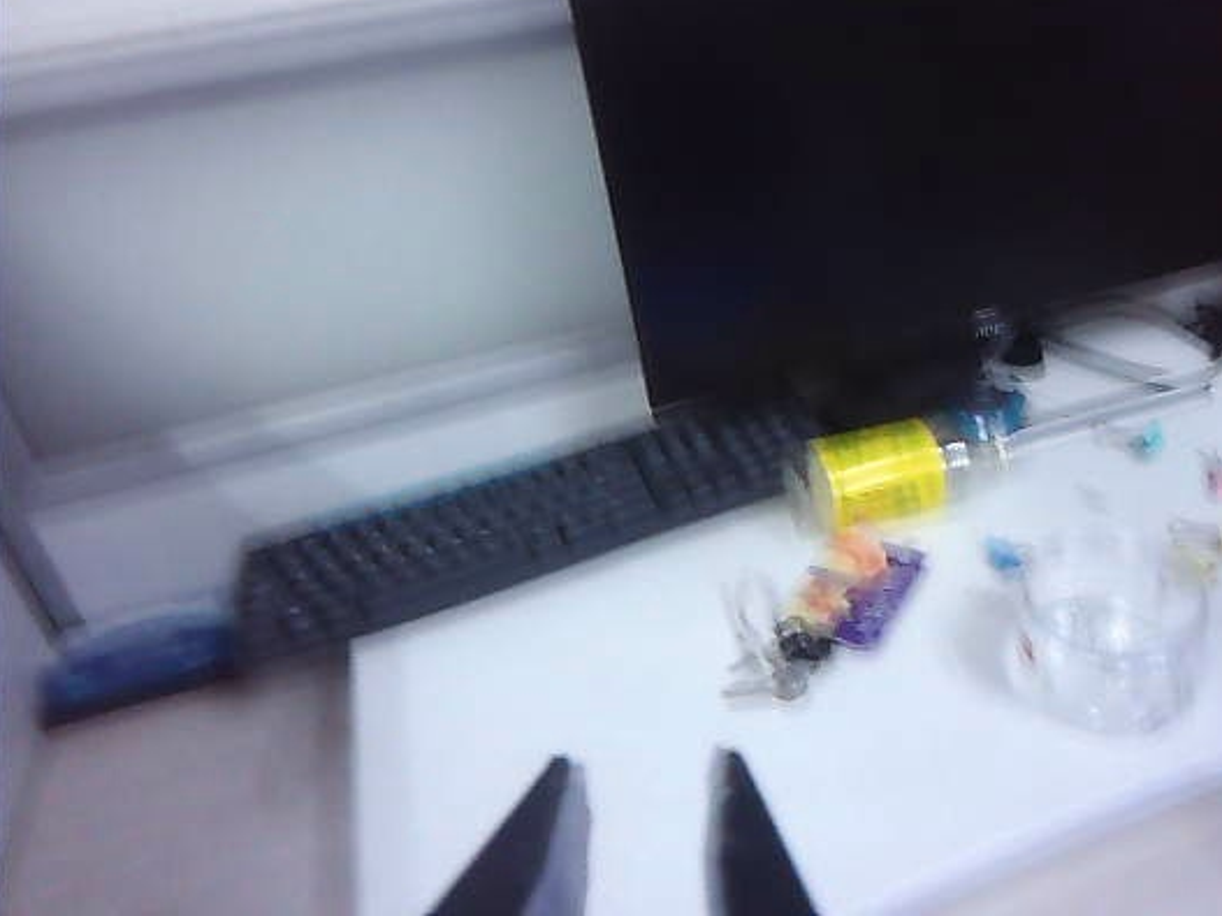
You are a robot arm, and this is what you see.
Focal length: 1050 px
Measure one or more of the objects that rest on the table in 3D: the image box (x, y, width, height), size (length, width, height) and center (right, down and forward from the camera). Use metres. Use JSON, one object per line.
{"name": "bunch of keys", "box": [723, 577, 98, 123], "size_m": [0.104, 0.053, 0.016], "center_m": [0.091, 0.111, 0.677]}

